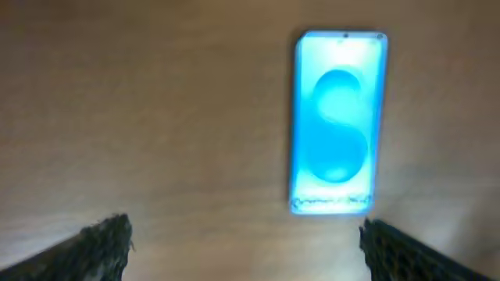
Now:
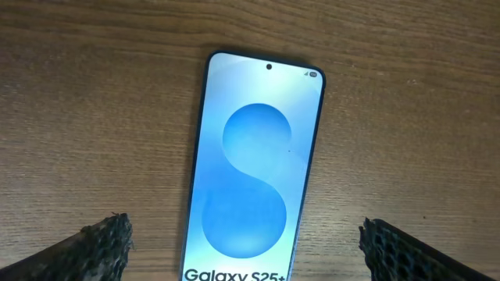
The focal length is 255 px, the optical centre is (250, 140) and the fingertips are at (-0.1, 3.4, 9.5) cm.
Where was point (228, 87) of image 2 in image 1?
[314, 59]
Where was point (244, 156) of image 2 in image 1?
[329, 110]
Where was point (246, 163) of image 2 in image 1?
[331, 115]
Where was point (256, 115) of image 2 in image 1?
[334, 80]
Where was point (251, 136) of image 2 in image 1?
[333, 96]
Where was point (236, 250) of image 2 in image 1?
[332, 176]
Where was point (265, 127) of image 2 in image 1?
[342, 87]
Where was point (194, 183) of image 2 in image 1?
[295, 133]
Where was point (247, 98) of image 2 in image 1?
[327, 67]
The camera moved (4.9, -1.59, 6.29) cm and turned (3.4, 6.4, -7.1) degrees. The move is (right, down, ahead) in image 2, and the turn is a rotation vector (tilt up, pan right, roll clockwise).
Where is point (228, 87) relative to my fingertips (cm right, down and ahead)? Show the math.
Same point in image 1: (314, 59)
Lens distortion: small
Corrected for the turn = (314, 59) rotated by (-3.4, -6.4, 7.1) degrees = (292, 83)
Shift in x = 292 - 228 = 64 px
Pixels from centre = 292 - 250 = 42 px
Depth = (focal length * move right - pixels from centre * move ahead) / shift = (255 * 4.9 - 42 * 6.29) / 64 = (1249.5 - 264.18) / 64 = 985.32 / 64 = 15.4 cm
Right of the camera = (x - centre x) * depth / focal length = (228 - 250) * 15.4 / 255 = -1.3 cm
Down from the camera = (y - centre y) * depth / focal length = (87 - 140) * 15.4 / 255 = -3.2 cm
Offset = (right, down, depth) - fingertips = (-1.3, -3.2, 15.4) - (-0.1, 3.4, 9.5) = (-1.2, -6.6, 5.9) cm
Between the fingers? no
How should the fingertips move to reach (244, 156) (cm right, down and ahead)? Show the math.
Same point in image 1: (329, 110)
Lens distortion: small
Corrected for the turn = (329, 110) rotated by (-3.4, -6.4, 7.1) degrees = (301, 134)
Shift in x = 301 - 244 = 57 px
Pixels from centre = 301 - 250 = 51 px
Depth = (focal length * move right - pixels from centre * move ahead) / shift = (255 * 4.9 - 51 * 6.29) / 57 = (1249.5 - 320.79) / 57 = 928.71 / 57 = 16.3 cm
Right of the camera = (x - centre x) * depth / focal length = (244 - 250) * 16.3 / 255 = -0.4 cm
Down from the camera = (y - centre y) * depth / focal length = (156 - 140) * 16.3 / 255 = 1.0 cm
Offset = (right, down, depth) - fingertips = (-0.4, 1.0, 16.3) - (-0.1, 3.4, 9.5) = (-0.3, -2.4, 6.8) cm
Between the fingers? no
